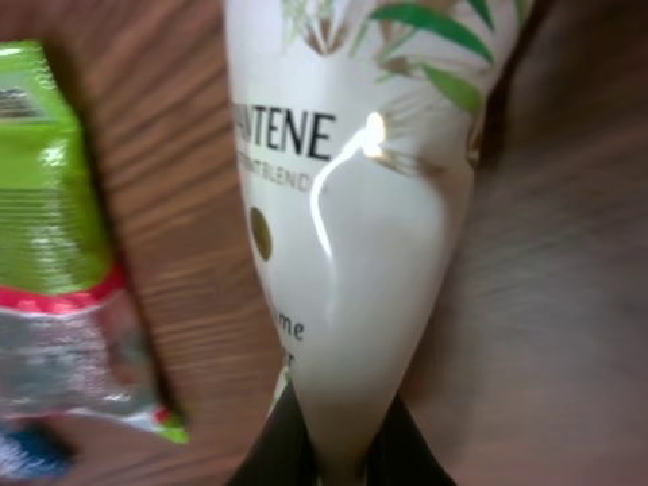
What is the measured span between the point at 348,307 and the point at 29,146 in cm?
13.6

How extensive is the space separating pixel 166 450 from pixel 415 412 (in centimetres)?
17.0

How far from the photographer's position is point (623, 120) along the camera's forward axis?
88 millimetres

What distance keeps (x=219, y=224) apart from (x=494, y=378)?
0.102m

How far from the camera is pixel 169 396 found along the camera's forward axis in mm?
222

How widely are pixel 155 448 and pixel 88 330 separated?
0.126m

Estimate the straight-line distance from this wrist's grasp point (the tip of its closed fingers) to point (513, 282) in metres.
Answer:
0.058

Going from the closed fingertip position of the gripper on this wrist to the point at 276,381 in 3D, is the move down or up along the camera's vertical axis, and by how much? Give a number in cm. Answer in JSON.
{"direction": "down", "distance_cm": 2.2}

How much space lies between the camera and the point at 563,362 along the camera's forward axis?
12.3 cm

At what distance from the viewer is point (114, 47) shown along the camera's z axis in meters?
0.129

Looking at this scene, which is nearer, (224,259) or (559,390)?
(559,390)

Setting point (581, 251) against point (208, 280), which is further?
point (208, 280)

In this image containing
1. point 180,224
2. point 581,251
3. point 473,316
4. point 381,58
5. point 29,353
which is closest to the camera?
point 381,58

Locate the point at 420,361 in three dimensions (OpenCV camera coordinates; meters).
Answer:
(0.032, 0.039, 0.143)

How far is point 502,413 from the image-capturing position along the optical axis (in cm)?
14.1

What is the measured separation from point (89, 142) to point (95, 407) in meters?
0.119

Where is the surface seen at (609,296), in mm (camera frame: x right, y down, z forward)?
(73, 14, 108)

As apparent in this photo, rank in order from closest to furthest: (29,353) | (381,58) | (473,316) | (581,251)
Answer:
(381,58), (581,251), (473,316), (29,353)

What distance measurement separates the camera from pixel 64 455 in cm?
31.3

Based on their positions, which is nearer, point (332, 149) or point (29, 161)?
point (332, 149)

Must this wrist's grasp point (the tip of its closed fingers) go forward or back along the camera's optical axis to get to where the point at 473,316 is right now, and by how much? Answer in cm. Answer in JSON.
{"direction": "forward", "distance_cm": 3.2}

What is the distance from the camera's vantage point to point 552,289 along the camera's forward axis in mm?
113

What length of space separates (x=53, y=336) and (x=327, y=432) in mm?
149

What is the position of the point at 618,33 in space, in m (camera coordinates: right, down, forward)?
(0.057, -0.040, 0.081)

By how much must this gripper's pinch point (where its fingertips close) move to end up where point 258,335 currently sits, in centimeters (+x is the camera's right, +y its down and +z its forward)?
(-2.8, 0.1, 7.6)

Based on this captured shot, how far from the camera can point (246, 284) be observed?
15.8 cm

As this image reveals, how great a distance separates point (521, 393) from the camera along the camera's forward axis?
134 mm
